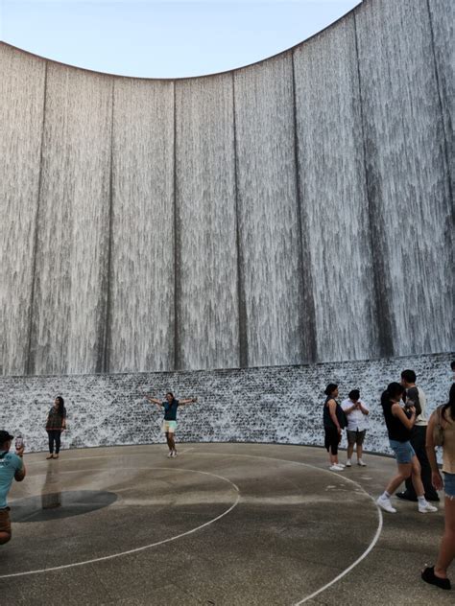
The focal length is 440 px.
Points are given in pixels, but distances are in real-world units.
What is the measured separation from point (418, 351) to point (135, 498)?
31.8 ft

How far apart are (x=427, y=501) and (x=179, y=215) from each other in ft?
48.3

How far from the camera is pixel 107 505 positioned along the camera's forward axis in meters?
6.02

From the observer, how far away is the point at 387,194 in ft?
46.0

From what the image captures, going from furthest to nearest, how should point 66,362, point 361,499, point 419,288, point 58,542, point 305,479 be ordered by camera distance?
point 66,362, point 419,288, point 305,479, point 361,499, point 58,542

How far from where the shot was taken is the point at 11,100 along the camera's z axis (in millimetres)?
17203

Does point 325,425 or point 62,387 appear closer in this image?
point 325,425

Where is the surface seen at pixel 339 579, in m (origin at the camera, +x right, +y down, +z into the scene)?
(0.88, 2.18, 3.44)

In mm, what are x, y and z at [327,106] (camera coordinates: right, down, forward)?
(3712, -7264, 16141)

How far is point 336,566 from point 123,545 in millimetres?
2107

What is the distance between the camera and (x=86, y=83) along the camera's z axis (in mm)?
18844

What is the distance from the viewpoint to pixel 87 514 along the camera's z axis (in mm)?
5641

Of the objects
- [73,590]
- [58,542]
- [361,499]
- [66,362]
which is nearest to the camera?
[73,590]

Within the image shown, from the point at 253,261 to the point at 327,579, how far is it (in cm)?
1403

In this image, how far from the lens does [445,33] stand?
13008 millimetres

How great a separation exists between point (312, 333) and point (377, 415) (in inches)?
175

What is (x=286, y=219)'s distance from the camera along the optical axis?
16.5 metres

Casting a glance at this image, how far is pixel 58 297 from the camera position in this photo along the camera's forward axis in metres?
16.8

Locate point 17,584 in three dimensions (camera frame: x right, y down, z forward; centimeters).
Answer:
(-173, 233, 360)

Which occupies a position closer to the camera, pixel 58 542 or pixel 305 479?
pixel 58 542

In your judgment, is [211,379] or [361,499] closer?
[361,499]

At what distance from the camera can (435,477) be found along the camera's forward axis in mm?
3252

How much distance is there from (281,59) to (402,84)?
231 inches
